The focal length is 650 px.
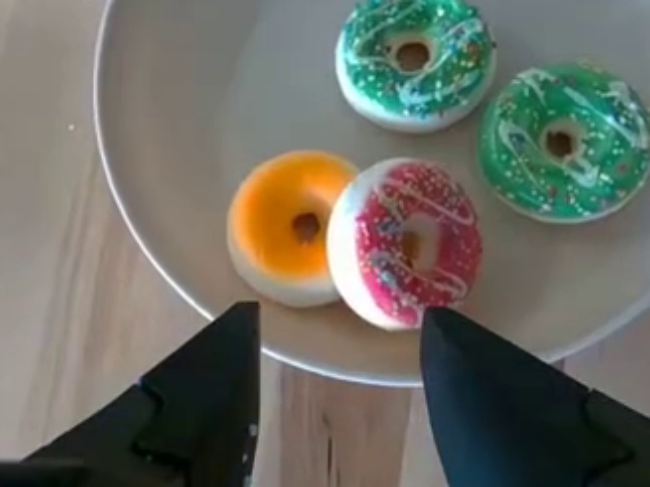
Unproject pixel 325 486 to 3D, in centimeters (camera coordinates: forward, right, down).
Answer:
(20.2, 0.0, 7.5)

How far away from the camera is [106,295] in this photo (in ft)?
0.735

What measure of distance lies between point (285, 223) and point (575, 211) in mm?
82

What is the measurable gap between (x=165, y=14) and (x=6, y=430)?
0.154 m

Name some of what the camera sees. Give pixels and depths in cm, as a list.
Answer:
- pink donut (408,241): 17.5 cm
- orange donut (295,227): 19.3 cm

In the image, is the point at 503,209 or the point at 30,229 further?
the point at 30,229

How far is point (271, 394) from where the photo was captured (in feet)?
0.687

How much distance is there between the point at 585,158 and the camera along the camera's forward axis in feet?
0.601

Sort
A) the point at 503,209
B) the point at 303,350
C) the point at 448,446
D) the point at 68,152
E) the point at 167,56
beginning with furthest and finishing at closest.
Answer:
the point at 68,152, the point at 167,56, the point at 503,209, the point at 303,350, the point at 448,446

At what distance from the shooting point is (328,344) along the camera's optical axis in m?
0.177

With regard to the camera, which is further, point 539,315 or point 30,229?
point 30,229

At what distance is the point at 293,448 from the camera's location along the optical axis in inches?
8.08

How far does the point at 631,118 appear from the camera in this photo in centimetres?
18.1

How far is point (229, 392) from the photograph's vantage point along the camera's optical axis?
7.3 centimetres

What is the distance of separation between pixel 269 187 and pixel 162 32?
0.231 feet

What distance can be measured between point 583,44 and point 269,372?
0.146 meters

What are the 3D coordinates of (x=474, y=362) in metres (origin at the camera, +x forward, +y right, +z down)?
(0.085, 0.019, 0.016)

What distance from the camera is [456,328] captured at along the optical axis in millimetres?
97
